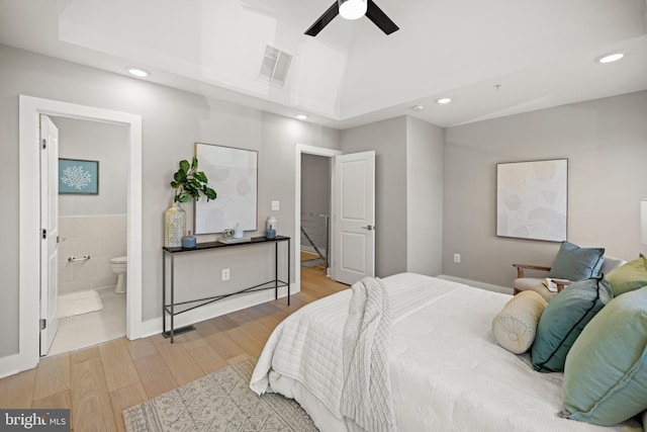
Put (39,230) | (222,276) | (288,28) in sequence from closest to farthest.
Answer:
(39,230), (288,28), (222,276)

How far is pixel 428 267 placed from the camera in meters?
4.31

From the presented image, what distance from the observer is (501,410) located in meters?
1.07

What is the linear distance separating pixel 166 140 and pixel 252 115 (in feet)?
3.41

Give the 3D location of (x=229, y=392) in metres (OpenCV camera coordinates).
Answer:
(-0.63, 1.18, 2.03)

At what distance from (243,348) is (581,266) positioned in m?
3.16

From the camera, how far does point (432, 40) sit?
2805 mm

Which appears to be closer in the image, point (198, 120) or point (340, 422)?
point (340, 422)

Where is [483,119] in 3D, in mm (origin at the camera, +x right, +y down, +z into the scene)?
(2147, -1287, 4035)

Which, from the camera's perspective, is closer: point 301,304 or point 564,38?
point 564,38

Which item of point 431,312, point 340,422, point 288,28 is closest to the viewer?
point 340,422

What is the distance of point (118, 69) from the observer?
8.41 ft

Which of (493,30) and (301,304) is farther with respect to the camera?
(301,304)

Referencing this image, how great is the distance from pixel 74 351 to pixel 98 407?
940 millimetres

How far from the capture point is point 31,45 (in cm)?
221

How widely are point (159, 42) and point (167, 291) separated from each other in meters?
2.26

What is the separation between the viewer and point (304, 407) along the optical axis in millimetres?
1786

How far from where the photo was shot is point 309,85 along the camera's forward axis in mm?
3545

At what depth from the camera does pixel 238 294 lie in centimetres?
355

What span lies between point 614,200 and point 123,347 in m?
5.02

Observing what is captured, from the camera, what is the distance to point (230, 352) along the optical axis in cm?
258

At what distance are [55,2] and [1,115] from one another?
930mm

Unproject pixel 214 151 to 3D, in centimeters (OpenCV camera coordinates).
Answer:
(-117, -70, 325)
